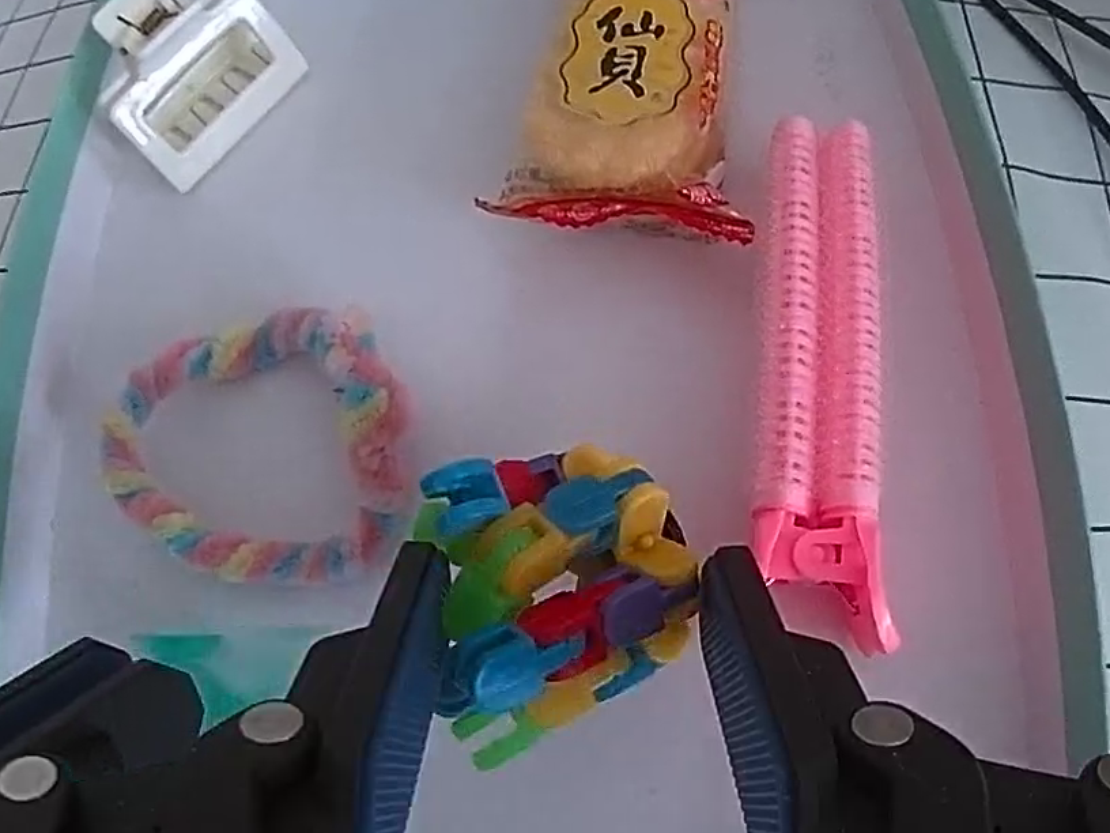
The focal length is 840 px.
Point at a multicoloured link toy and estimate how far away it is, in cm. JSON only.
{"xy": [537, 660], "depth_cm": 11.0}
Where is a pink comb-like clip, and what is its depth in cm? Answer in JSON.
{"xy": [818, 452], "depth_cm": 14.1}
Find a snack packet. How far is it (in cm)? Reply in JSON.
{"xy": [620, 125], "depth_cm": 16.8}
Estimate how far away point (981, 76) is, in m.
0.193
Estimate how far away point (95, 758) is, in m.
0.103
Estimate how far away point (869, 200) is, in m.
0.158
